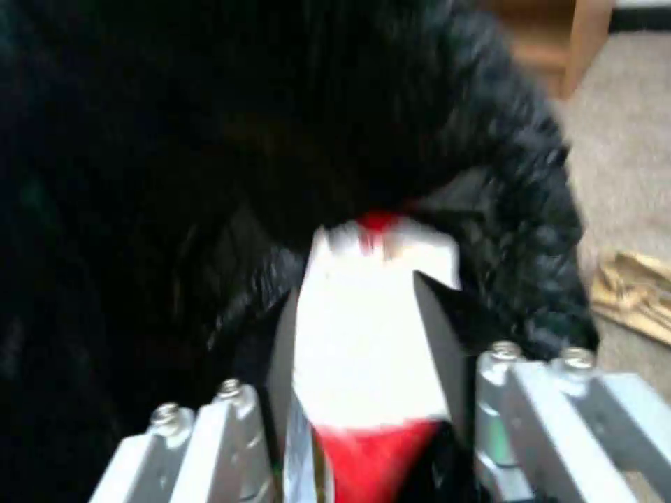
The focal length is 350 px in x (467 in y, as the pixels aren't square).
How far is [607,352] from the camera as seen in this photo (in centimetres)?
39.2

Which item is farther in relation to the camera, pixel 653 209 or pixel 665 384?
pixel 653 209

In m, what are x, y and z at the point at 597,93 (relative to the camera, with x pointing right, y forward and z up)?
(0.560, 0.722, 0.242)

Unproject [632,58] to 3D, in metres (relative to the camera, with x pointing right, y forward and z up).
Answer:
(0.681, 0.778, 0.322)

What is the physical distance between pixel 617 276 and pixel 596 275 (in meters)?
0.03

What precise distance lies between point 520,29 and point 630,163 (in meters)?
0.40

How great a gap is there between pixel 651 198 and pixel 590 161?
0.11 metres

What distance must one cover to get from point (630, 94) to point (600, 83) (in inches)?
2.63

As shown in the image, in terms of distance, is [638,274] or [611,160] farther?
[611,160]

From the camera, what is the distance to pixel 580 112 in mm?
694

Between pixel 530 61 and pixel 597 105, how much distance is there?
6.00 inches

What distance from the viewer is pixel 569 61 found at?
2.300ft

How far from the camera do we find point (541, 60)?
74.7 centimetres

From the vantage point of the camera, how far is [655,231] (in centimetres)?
47.9

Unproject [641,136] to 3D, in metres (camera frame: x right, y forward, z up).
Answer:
(0.549, 0.607, 0.146)

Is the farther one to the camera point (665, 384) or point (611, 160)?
point (611, 160)

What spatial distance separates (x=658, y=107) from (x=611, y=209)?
273 millimetres

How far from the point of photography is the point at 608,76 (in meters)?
0.75

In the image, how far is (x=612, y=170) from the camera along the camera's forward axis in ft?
1.88

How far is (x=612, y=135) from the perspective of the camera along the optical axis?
0.63 metres

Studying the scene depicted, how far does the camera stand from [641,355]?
382mm
